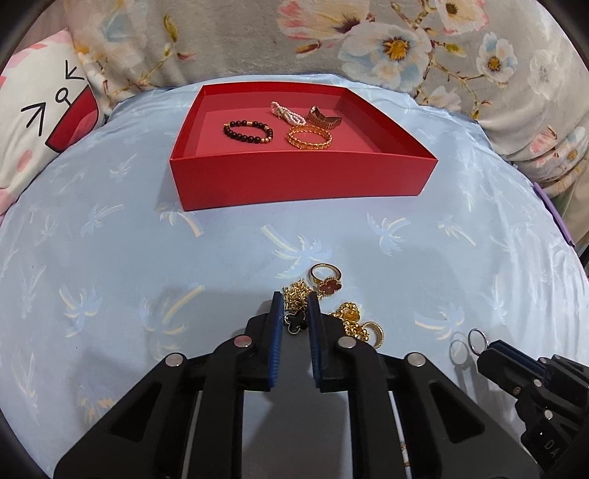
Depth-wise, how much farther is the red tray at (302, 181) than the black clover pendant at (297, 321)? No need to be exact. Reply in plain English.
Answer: About 5 cm further away.
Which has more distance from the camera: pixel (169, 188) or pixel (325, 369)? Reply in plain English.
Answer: That's pixel (169, 188).
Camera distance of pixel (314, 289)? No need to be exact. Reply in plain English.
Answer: Close to 14 cm.
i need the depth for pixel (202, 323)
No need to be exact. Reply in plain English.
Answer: It's 12 cm away.
